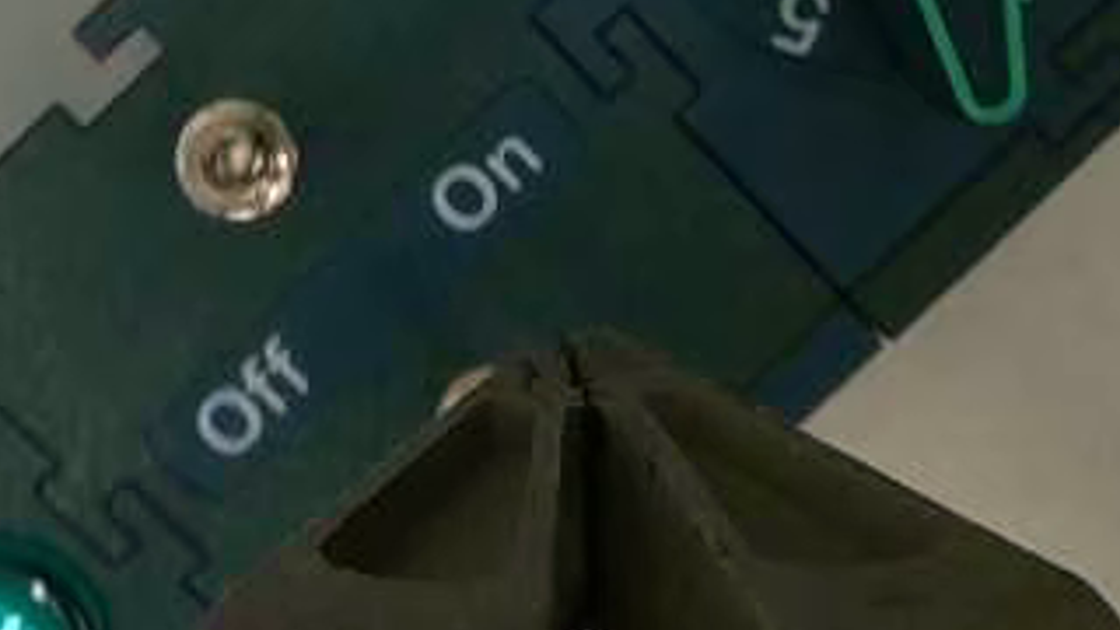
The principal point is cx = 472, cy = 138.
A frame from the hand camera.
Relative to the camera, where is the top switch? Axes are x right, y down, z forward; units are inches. (-1.3, 0.2, 8.5)
